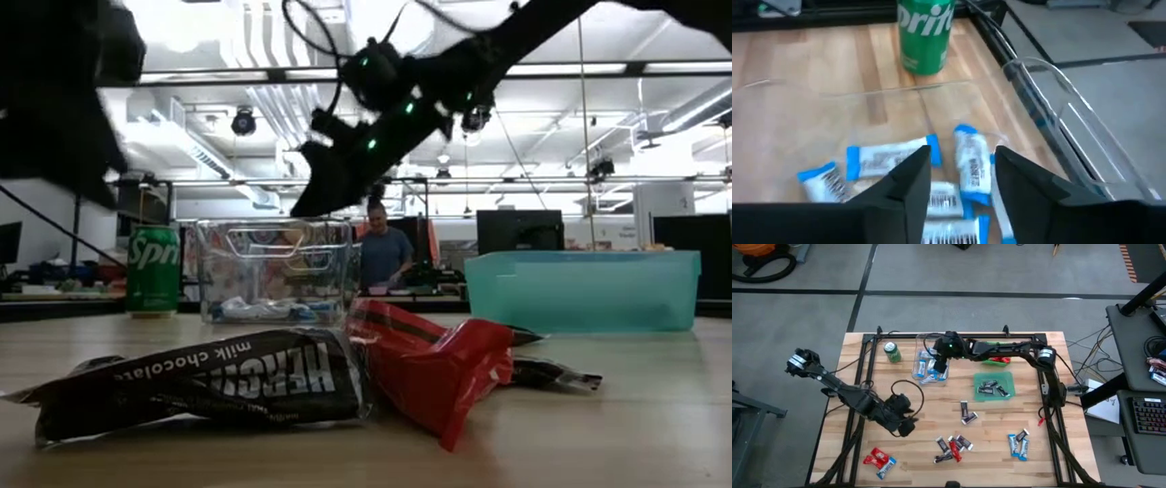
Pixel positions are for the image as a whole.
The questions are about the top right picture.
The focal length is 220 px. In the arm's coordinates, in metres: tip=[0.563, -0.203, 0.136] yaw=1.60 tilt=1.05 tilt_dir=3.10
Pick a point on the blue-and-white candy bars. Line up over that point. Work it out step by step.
Blue-and-white candy bars: pixel (891, 157)
Spot straight below the gripper: (944, 221)
Gap right in the picture ≈ -0.054 m
Gap up in the picture ≈ 0.056 m
Picture right, in the arm's axes = (cos(yaw), sin(yaw)) = (cos(1.60), sin(1.60)) = (-0.029, 1.000)
Picture up, in the arm's axes = (-sin(yaw), cos(yaw)) = (-1.000, -0.029)
Move = gap right × picture right + gap up × picture up = -0.054 × (-0.029, 1.000) + 0.056 × (-1.000, -0.029) = (-0.054, -0.056) m
New position = tip + move = (0.563, -0.203) + (-0.054, -0.056) = (0.509, -0.259) m
Distance to move = √((-0.054)² + (-0.056)²) = 0.078 m
Lined up before the move (within 0.02 m)? 0.078 ≥ 0.02, so no
